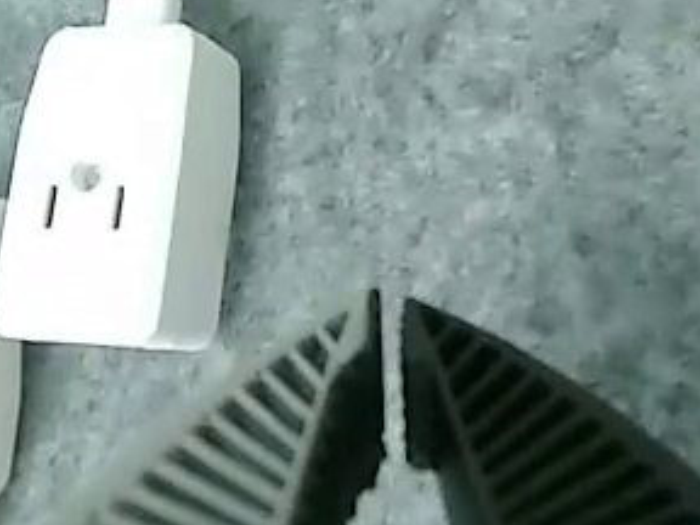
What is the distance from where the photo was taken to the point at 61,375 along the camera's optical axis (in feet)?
0.643

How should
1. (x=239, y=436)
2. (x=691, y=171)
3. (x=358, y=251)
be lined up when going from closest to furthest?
(x=239, y=436) < (x=691, y=171) < (x=358, y=251)

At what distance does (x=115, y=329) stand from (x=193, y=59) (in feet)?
0.138

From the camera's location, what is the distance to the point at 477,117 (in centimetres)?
16.7

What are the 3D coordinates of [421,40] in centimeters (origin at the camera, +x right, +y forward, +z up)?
(1.1, 17.3, 3.5)

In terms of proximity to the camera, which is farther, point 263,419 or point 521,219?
point 521,219

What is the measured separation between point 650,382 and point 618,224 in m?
0.023

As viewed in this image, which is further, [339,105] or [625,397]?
[339,105]

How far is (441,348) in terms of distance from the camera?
4.68 inches

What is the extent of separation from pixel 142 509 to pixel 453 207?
0.267 feet

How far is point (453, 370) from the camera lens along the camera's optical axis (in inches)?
4.50

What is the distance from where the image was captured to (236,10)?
0.190 meters

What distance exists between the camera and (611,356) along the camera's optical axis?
0.501 ft

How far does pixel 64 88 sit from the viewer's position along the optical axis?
17.7cm

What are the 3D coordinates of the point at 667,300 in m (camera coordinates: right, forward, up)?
(0.044, 0.150, -0.005)

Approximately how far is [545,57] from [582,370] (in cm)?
4.7

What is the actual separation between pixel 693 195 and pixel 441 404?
0.060 meters

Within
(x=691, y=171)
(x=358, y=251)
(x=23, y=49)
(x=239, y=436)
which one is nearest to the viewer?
(x=239, y=436)

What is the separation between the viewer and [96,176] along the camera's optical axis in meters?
0.175

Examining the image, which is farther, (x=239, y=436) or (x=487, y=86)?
(x=487, y=86)

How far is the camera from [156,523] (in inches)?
3.77

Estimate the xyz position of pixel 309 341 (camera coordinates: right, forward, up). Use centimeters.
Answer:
(-0.4, 12.1, -0.8)

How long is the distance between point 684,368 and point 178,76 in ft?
0.284
